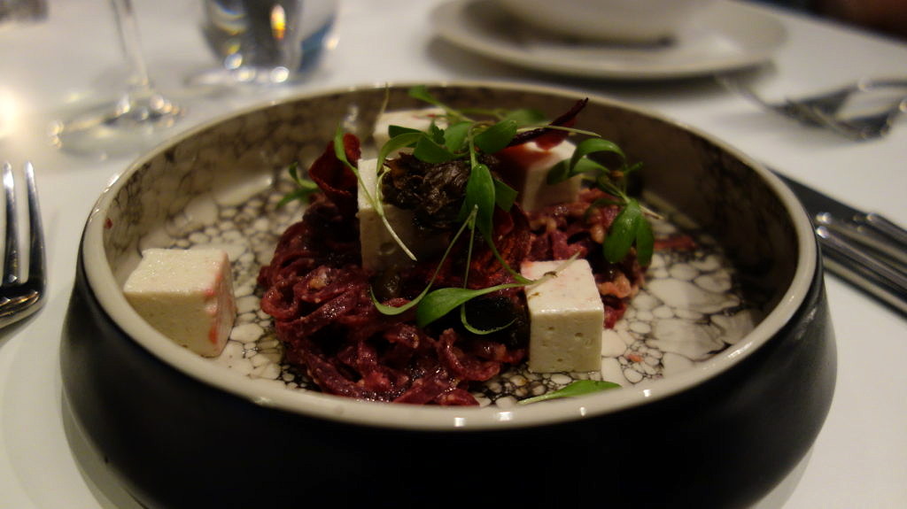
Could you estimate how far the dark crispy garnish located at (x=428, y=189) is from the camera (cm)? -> Its depth is about 25.2cm.
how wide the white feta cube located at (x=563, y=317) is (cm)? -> It measures about 1.9cm.
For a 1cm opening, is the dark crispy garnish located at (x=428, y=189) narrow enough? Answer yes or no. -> no
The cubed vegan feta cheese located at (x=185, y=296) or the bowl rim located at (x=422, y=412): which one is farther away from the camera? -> the cubed vegan feta cheese
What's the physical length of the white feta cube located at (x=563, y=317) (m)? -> I make the white feta cube located at (x=563, y=317) about 0.029m.
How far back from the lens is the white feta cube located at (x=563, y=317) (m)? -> Roughly 0.250m.
